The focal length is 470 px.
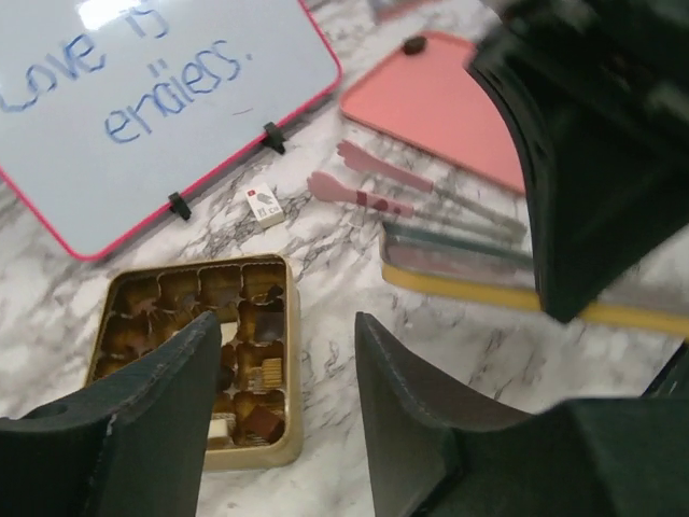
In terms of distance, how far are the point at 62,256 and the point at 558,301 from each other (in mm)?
546

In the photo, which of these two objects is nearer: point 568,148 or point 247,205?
point 568,148

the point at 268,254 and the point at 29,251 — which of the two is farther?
the point at 29,251

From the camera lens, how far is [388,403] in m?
0.09

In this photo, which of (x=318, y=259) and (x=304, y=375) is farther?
(x=318, y=259)

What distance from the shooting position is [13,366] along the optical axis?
0.46 meters

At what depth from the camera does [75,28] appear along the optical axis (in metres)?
0.49

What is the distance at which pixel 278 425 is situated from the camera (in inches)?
14.53

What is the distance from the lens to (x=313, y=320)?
1.512ft

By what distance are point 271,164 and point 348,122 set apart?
12.2 centimetres

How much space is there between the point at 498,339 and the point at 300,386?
18.5cm

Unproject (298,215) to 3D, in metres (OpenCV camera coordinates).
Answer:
(-0.054, -0.049, 0.542)

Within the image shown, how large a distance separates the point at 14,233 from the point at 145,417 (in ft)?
2.09

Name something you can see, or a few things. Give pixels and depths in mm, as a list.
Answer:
- small white card (264, 206): 535 mm
- open gold tin (293, 371): 384 mm

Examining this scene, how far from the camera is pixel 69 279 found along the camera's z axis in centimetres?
51.8

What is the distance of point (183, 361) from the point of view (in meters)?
0.10

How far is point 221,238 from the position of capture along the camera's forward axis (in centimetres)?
53.4

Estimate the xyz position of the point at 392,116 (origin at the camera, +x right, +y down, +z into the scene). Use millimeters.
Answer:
(62, -187, 624)
